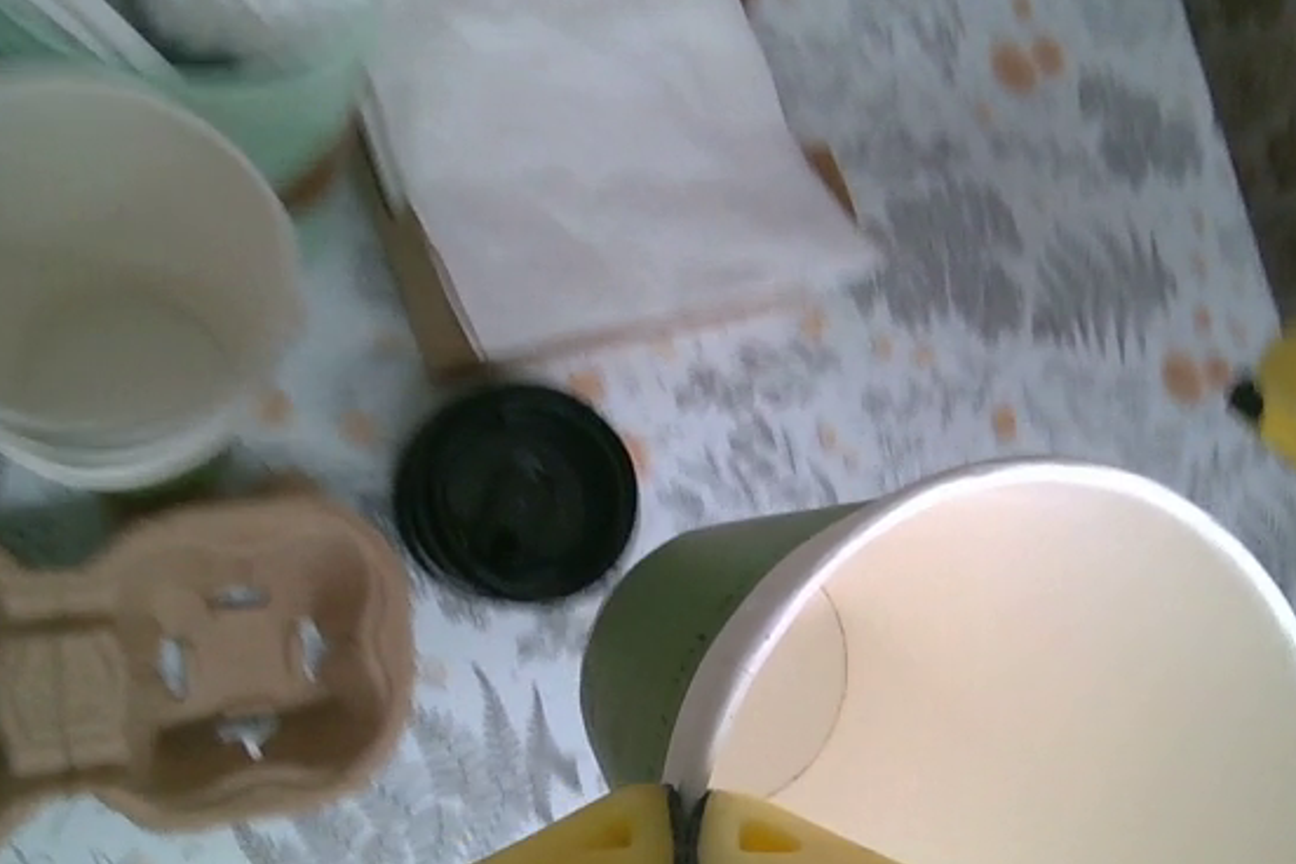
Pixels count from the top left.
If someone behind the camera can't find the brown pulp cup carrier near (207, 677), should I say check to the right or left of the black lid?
left

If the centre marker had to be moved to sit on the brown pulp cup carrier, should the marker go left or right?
left

